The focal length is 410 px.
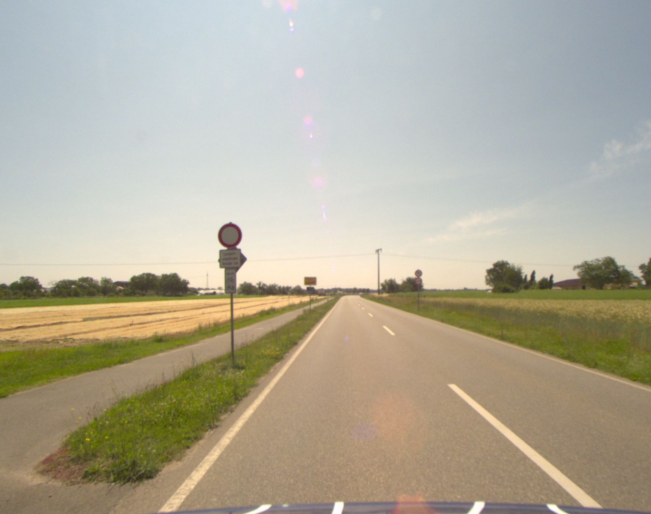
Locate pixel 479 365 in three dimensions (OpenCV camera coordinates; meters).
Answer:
(3.45, 2.41, 8.95)

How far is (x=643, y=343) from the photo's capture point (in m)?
10.2

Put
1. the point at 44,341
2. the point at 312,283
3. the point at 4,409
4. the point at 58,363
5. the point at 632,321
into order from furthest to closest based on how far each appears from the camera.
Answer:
the point at 312,283 > the point at 44,341 > the point at 58,363 > the point at 632,321 > the point at 4,409

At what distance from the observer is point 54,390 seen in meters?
8.80

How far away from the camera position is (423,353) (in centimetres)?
1069

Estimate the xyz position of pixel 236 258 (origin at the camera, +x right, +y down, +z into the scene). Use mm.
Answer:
(-2066, 43, 9888)

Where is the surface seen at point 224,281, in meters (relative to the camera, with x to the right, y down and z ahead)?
(-2.36, 0.59, 9.92)

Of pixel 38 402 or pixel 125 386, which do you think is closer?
pixel 38 402

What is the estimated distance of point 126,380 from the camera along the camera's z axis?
9537 mm

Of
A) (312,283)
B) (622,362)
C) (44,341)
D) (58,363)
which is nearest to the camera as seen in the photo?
(622,362)

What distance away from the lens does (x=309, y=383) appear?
24.9ft

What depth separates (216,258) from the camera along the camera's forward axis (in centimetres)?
998

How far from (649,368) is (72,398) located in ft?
37.1

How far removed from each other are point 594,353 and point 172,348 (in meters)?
13.6

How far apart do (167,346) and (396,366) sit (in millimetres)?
10227

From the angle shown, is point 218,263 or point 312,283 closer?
point 218,263

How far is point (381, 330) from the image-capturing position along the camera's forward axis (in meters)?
17.0

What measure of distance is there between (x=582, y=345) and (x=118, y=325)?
34963 mm

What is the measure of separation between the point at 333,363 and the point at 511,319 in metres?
12.9

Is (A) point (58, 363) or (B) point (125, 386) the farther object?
(A) point (58, 363)

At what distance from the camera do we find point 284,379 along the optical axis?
7.94 meters

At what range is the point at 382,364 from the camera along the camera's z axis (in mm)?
9310

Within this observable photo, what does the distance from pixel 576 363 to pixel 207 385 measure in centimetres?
782
